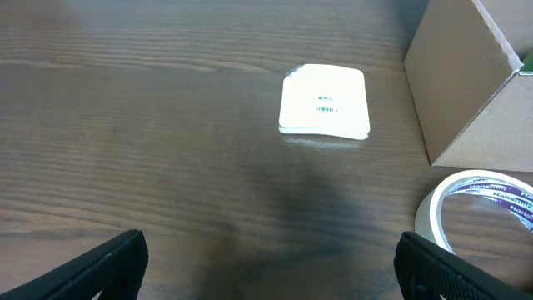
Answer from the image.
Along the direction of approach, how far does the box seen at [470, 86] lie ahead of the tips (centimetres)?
10.6 centimetres

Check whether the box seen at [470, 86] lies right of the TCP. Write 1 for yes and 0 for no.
1

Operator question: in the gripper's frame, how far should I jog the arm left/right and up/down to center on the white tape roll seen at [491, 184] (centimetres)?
16.0 centimetres right / 3.4 centimetres down

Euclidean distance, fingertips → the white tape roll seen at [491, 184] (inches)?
7.4 inches

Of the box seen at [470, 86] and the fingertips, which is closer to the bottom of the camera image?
the fingertips

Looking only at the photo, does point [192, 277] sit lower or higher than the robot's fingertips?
lower

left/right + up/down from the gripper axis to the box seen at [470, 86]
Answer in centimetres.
13.4 centimetres right / 3.3 centimetres up

